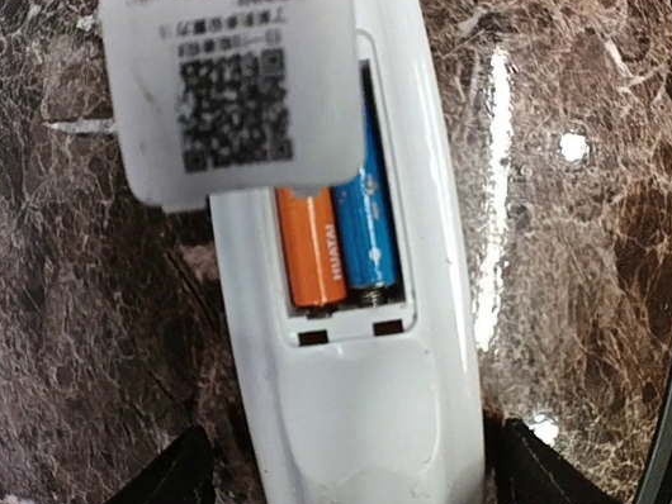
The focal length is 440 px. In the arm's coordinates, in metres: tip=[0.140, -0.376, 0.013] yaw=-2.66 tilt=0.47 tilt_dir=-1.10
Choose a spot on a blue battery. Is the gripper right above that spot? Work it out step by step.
Blue battery: at (360, 200)
Spot straight below the gripper: (356, 448)
Offset right in the image ~ 0.001 m
Offset up in the image ~ 0.056 m
Image right, in the arm's axes = (cos(yaw), sin(yaw)) = (cos(-2.66), sin(-2.66)) = (-0.886, -0.463)
Image up, in the arm's axes = (-sin(yaw), cos(yaw)) = (0.463, -0.886)
Move = offset right * image right + offset up * image up = 0.001 * (-0.886, -0.463) + 0.056 * (0.463, -0.886) = (0.025, -0.050) m
New position = tip + move = (0.140, -0.376) + (0.025, -0.050) = (0.165, -0.426) m
Distance to move = sqrt(0.025**2 + (-0.050)**2) = 0.056 m
Lined up (within 0.02 m)? 0.056 >= 0.02, so no
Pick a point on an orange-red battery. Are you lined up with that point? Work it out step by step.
Orange-red battery: at (307, 217)
Spot straight below the gripper: (356, 448)
Offset right in the image ~ -0.009 m
Offset up in the image ~ 0.053 m
Image right, in the arm's axes = (cos(yaw), sin(yaw)) = (cos(-2.66), sin(-2.66)) = (-0.886, -0.463)
Image up, in the arm's axes = (-sin(yaw), cos(yaw)) = (0.463, -0.886)
Move = offset right * image right + offset up * image up = -0.009 * (-0.886, -0.463) + 0.053 * (0.463, -0.886) = (0.033, -0.043) m
New position = tip + move = (0.140, -0.376) + (0.033, -0.043) = (0.173, -0.419) m
Distance to move = sqrt(0.033**2 + (-0.043)**2) = 0.054 m
Lined up (within 0.02 m)? 0.054 >= 0.02, so no
